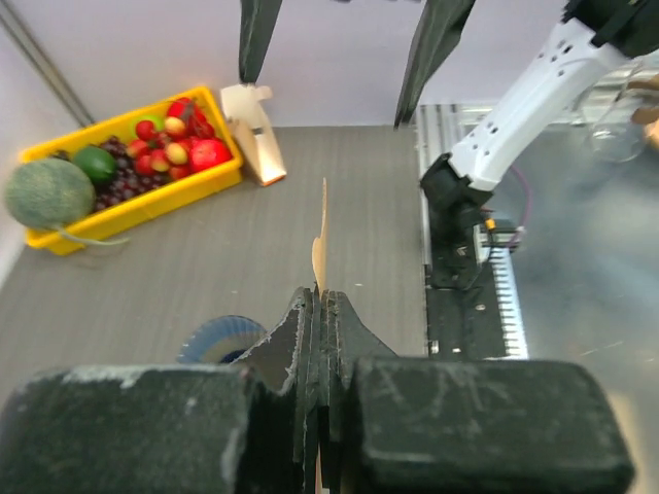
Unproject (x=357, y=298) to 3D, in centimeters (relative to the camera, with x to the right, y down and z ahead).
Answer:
(4.1, 7.4, 60.3)

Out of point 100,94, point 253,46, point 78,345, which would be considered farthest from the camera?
point 100,94

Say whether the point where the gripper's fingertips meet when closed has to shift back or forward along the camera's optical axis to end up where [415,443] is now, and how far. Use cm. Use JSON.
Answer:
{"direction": "back", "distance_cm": 11.7}

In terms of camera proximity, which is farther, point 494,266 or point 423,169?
point 423,169

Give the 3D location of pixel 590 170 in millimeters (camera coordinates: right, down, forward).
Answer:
(448, -136, 689)

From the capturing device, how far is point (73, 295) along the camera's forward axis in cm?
65.1

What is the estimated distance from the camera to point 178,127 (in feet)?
2.277

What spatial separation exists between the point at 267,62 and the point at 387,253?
1.421 ft

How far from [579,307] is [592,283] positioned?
0.047 metres

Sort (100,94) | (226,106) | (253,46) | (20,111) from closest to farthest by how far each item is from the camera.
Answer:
(253,46) < (226,106) < (20,111) < (100,94)

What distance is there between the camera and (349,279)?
622mm

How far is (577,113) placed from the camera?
2.504 feet

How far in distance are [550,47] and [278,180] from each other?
471mm

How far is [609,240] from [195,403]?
730 millimetres

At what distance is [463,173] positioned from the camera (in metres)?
0.505

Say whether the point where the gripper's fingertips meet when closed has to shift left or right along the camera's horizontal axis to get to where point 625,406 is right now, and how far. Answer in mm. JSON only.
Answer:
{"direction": "right", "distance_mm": 27}

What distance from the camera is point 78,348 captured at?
60.1 cm

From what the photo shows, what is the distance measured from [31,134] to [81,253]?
290 millimetres

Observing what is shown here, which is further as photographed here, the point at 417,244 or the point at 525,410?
the point at 417,244

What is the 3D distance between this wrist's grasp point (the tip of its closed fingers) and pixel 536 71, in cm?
40.3

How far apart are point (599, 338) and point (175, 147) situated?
700 millimetres

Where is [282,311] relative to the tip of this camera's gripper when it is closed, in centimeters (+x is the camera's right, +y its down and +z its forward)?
(-6.8, 7.4, 45.4)

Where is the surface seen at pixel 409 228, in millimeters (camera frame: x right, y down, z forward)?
(129, -33, 661)

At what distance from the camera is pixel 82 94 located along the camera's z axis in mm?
843

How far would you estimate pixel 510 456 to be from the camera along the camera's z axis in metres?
0.029

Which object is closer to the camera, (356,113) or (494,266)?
(494,266)

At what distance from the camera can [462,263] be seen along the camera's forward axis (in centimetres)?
60.6
